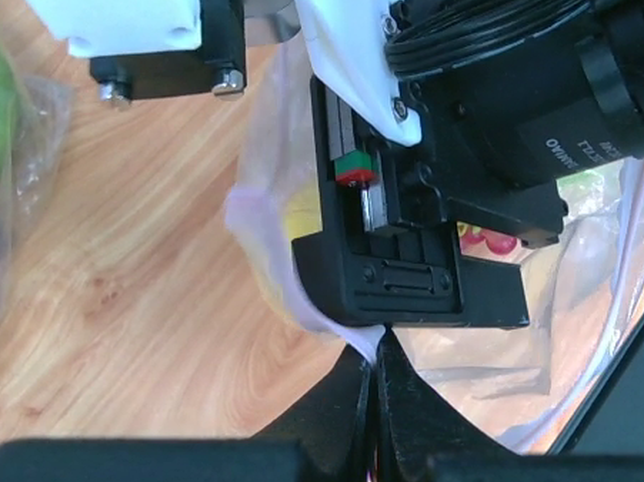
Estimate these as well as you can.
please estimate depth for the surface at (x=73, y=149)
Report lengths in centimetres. Somewhere near 33.6 cm.
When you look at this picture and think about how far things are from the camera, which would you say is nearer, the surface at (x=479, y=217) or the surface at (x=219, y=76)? The surface at (x=219, y=76) is closer.
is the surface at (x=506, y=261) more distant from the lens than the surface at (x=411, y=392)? yep
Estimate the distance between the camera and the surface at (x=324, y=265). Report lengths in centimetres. Looks like 12.2 cm.
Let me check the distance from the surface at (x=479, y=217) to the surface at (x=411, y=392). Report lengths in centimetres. Somewhere around 5.2 cm.
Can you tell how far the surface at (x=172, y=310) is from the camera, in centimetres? I'd estimate 33.0 cm.
